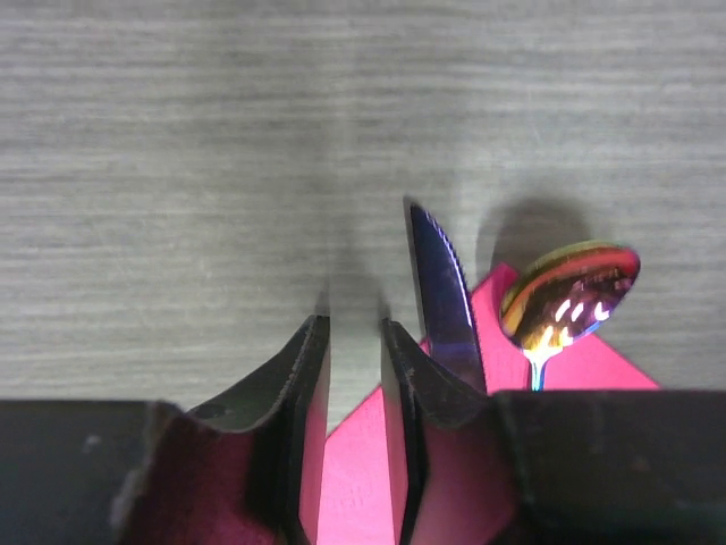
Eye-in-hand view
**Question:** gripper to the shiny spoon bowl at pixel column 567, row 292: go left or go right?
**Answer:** right

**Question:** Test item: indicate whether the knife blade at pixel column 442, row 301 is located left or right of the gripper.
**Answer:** right

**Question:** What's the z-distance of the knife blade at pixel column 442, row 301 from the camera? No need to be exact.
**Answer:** 6 inches

